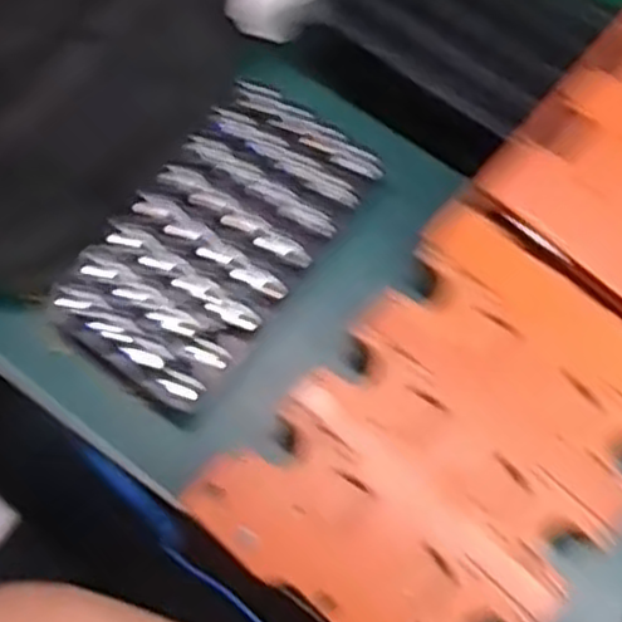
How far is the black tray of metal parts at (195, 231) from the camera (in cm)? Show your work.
Edge pixels: (313, 111), (108, 372)
Physical size ≈ 19.4 cm
Apparent size = √((313 − 108)² + (372 − 111)²) = 332 px
Focal length ≈ 910 px
Distance = focal length × physical size / apparent size = 910 × 19.4 / 332 = 53.2 cm
